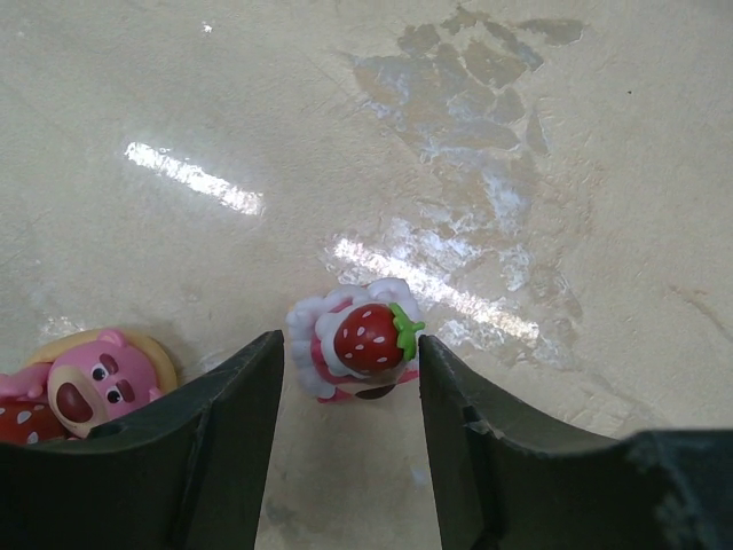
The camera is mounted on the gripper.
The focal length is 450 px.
Q: Who is nearer to the camera, the spot at pixel (657, 280) or the pink bear toy at (97, 384)?
A: the pink bear toy at (97, 384)
Q: Depth to the spot at pixel (372, 534), please.
A: approximately 19.0 centimetres
Q: What's the distance from my viewpoint to the spot at pixel (218, 328)?
A: approximately 18.8 centimetres
Q: Quick one: depth of the spot at pixel (377, 173)?
A: approximately 20.0 centimetres
Q: Where along the depth axis is the spot at pixel (226, 290), counting from the camera?
A: approximately 18.9 centimetres
Q: Guess how far the spot at pixel (629, 290) is from the lens.
A: approximately 21.2 centimetres
